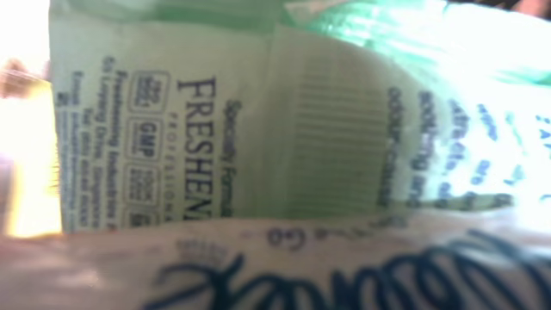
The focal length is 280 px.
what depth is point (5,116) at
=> approximately 4.6 inches
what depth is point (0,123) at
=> approximately 4.6 inches
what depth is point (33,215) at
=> approximately 4.4 inches
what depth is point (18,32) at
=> approximately 4.7 inches
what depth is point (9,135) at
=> approximately 4.6 inches
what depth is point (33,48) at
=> approximately 4.7 inches
